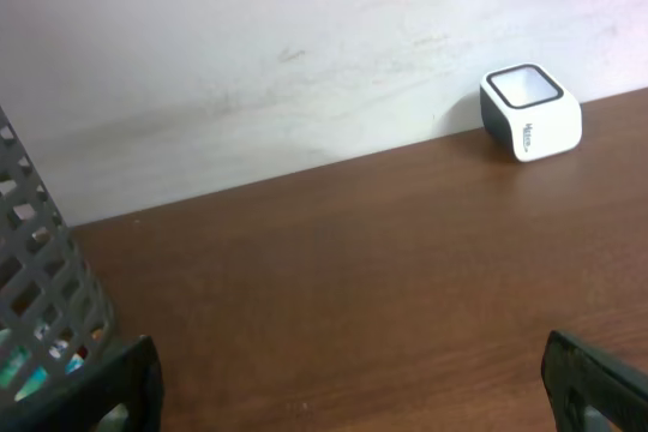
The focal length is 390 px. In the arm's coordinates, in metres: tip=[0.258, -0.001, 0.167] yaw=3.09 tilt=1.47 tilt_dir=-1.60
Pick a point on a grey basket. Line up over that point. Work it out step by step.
Grey basket: at (39, 304)
Spot straight below the gripper: below the picture
Error right in the picture ≈ -0.238 m
Error up in the picture ≈ 0.130 m
Picture right, in the arm's axes = (cos(yaw), sin(yaw)) = (cos(3.09), sin(3.09)) = (-0.999, 0.052)
Picture up, in the arm's axes = (-sin(yaw), cos(yaw)) = (-0.052, -0.999)
Move = error right × picture right + error up × picture up = -0.238 × (-0.999, 0.052) + 0.130 × (-0.052, -0.999) = (0.231, -0.142) m
Target = tip + move = (0.258, -0.001) + (0.231, -0.142) = (0.489, -0.143) m
Distance to move = √(0.231² + (-0.142)²) = 0.271 m
Already lined up (within 0.02 m)? 0.271 ≥ 0.02, so no
